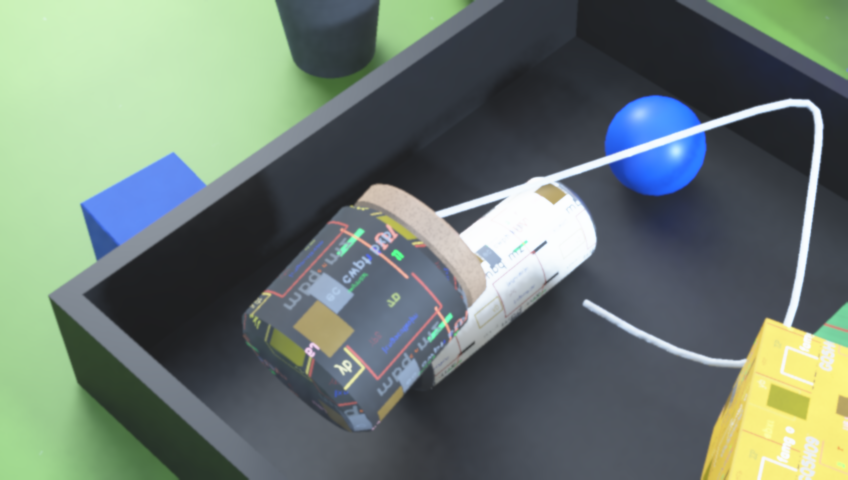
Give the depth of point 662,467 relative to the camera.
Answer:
781 millimeters
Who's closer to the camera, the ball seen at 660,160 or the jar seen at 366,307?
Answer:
The jar
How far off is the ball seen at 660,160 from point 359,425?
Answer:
255 millimeters
